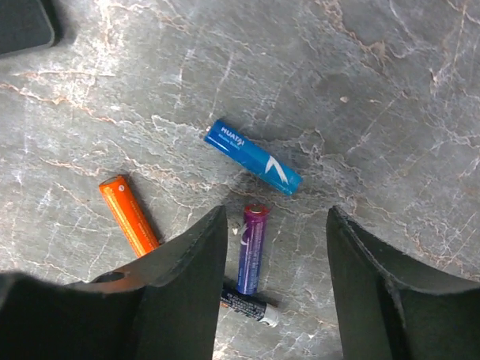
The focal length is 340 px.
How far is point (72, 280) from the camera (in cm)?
16.1
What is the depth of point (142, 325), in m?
0.056
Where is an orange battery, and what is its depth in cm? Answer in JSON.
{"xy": [115, 191], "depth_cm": 13.6}
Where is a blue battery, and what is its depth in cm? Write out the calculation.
Location: (246, 153)
Edges: (210, 129), (296, 187)
Apparent size = sqrt((296 - 210)^2 + (187 - 129)^2) = 104 px
Physical size: about 4.2 cm
Depth = focal length * physical size / apparent size = 340 * 4.2 / 104 = 13.7 cm
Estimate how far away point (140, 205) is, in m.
0.149
